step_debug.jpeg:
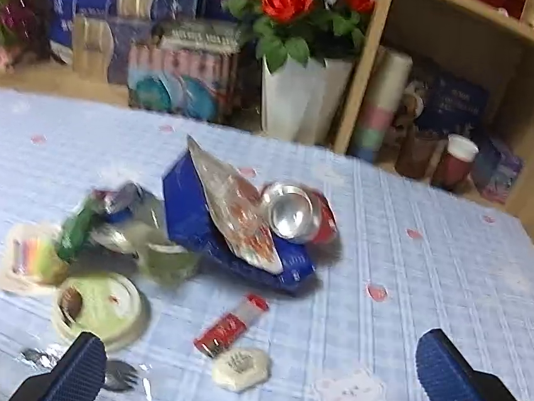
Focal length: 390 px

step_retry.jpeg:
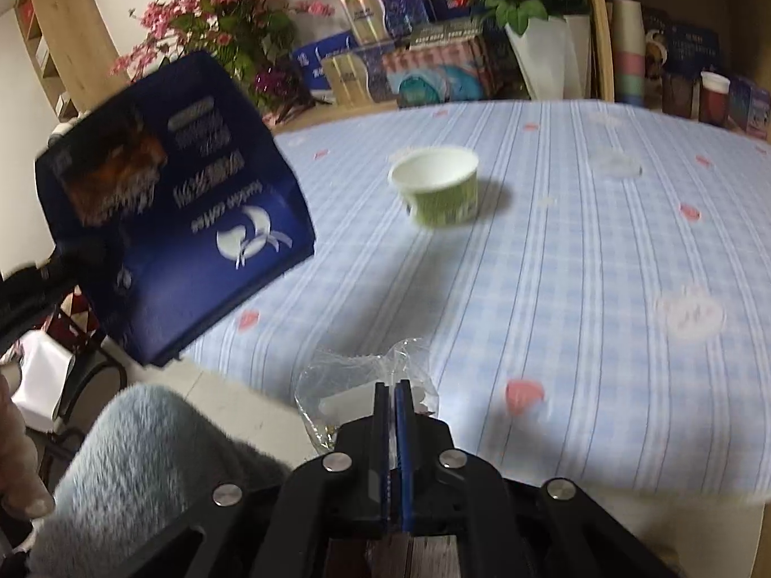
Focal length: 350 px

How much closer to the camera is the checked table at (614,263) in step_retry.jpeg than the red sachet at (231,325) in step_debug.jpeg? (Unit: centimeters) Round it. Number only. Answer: 11
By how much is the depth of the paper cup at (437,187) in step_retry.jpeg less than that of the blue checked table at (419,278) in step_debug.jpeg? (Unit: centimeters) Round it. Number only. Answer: 18
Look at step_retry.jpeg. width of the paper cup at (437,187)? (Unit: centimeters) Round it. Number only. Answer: 8
